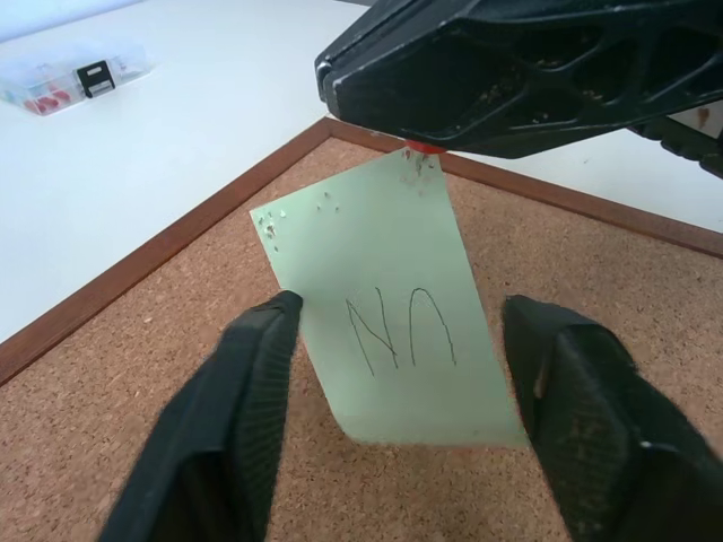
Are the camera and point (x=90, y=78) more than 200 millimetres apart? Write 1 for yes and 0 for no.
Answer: 1
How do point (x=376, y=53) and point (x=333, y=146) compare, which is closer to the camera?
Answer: Point (x=376, y=53).
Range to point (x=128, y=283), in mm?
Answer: 202 millimetres.
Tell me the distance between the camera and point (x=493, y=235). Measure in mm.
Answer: 227 millimetres.
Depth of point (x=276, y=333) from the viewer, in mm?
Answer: 83 millimetres.
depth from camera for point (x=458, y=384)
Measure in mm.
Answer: 115 millimetres.
